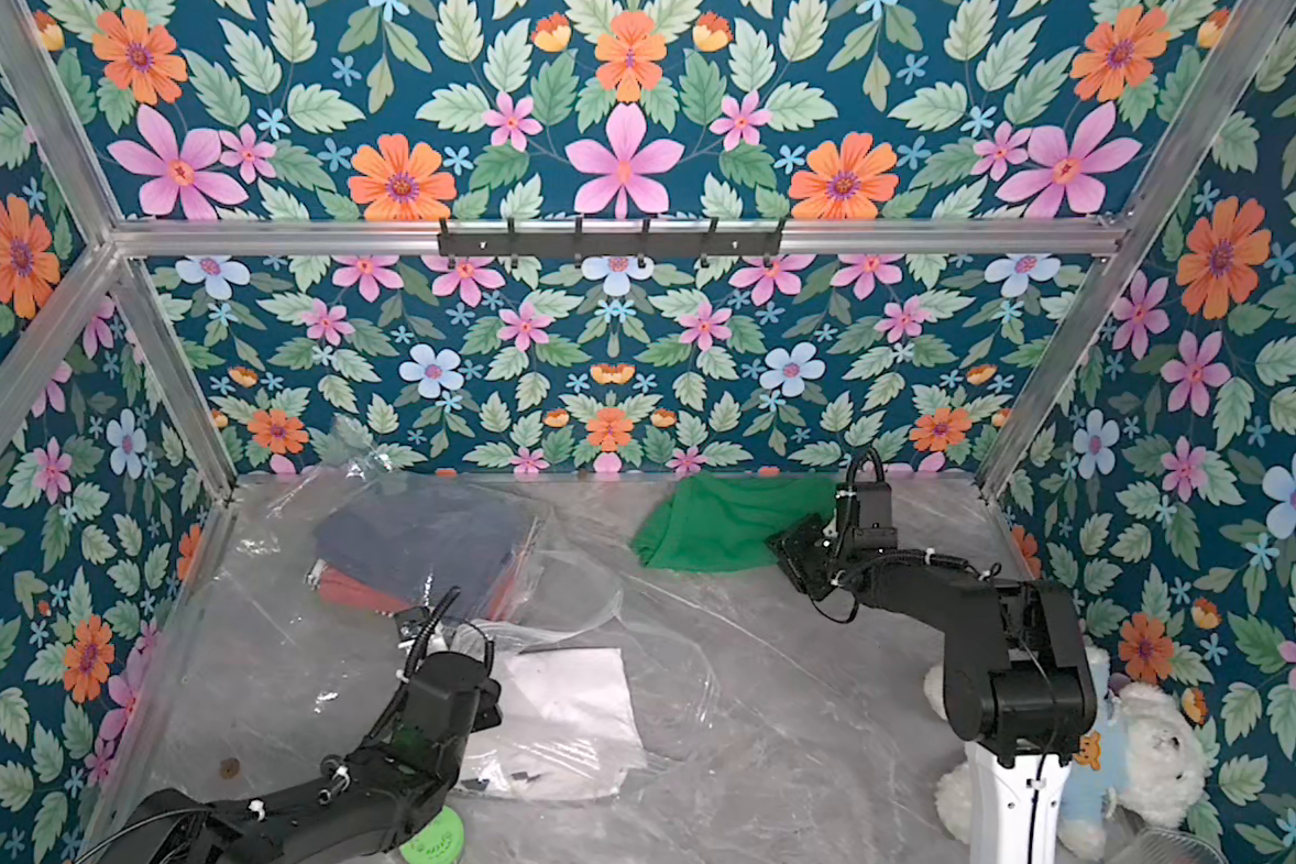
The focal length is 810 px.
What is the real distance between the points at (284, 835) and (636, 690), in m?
0.56
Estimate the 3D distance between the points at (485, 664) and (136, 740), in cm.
52.8
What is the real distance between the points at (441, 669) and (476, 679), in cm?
3.3
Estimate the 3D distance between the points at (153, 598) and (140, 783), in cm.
26.4
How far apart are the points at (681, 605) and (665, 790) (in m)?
0.27
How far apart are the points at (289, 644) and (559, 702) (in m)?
0.37
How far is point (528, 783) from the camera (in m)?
0.91
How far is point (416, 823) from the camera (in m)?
0.67
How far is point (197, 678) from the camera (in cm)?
100.8
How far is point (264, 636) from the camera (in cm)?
106.8
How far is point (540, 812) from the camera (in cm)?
90.6
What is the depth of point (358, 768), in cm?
64.4
